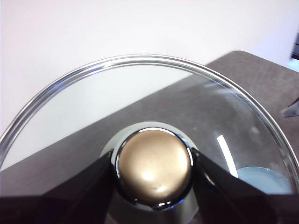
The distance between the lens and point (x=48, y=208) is 6.0 cm.
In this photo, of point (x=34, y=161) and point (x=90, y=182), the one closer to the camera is point (x=90, y=182).
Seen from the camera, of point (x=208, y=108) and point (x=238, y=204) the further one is point (x=208, y=108).
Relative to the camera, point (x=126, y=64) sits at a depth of 19.9 cm.
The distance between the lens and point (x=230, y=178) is 9.3 cm.
